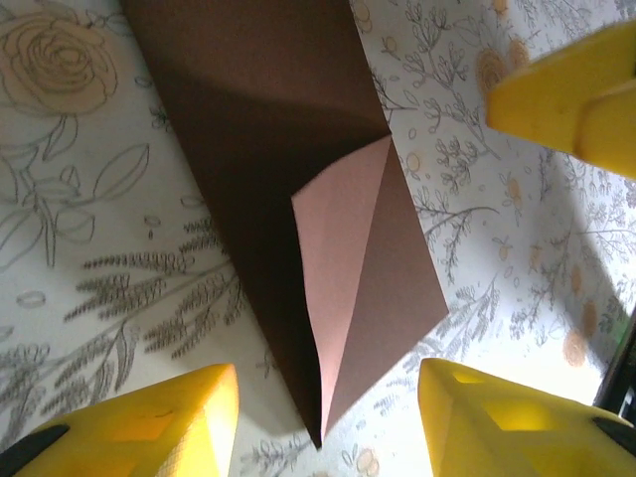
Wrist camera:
Prompt: keeping the gripper still, which horizontal direction in the frame should the flowered table cover at pixel x=122, y=298 go to line up with it?
Response: right

Prompt: To bring the paper at pixel x=265, y=88 to the flowered table cover at pixel x=122, y=298, is the motion to the right or to the left in the image?
Response: left

Prompt: To put the flowered table cover at pixel x=122, y=298 at the paper at pixel x=265, y=88, which way in the frame must it move? Answer with up or down.
Response: up

